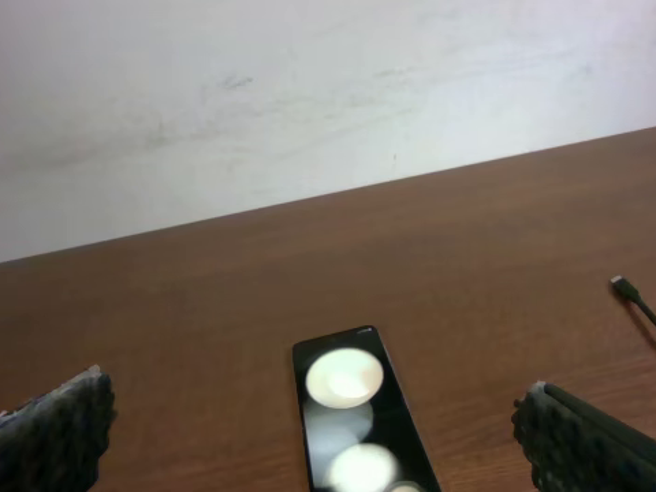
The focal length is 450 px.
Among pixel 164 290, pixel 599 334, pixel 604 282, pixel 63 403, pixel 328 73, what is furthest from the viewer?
pixel 328 73

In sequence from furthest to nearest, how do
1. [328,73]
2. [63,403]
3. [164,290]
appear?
[328,73] > [164,290] > [63,403]

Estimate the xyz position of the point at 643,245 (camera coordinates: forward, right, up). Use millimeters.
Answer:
(401, 286, 1)

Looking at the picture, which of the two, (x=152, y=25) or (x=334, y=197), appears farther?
(x=334, y=197)

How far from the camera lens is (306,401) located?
31.5 cm

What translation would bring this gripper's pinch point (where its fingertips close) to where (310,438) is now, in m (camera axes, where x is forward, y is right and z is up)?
(0.193, -0.010, -0.091)

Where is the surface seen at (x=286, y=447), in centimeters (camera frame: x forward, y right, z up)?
(28.6, -2.7, -13.1)

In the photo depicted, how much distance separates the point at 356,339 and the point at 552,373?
0.471 feet

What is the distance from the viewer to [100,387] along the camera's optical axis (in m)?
0.091

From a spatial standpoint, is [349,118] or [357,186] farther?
[357,186]

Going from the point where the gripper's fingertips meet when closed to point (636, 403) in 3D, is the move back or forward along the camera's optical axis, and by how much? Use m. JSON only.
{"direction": "forward", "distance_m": 0.173}

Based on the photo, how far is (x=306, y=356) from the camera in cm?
35.5

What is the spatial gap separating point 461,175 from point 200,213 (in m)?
0.366

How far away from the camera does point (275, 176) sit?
2.005ft

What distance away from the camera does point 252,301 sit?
436mm

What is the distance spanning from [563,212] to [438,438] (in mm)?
312

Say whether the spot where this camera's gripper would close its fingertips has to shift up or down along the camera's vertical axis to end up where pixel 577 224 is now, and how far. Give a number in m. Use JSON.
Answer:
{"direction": "up", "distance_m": 0.055}

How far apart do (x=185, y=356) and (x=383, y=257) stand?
0.704 feet

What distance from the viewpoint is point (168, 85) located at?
21.29 inches

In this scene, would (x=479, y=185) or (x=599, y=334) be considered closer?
(x=599, y=334)

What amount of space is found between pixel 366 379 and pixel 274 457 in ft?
0.274

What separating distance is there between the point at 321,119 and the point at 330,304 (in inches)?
10.85

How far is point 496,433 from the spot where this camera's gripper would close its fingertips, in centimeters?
21.7

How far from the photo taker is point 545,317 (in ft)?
1.132

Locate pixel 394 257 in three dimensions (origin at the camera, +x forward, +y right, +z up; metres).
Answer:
(0.459, 0.068, -0.012)

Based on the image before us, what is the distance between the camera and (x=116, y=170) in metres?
0.586

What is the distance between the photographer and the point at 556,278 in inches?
15.09
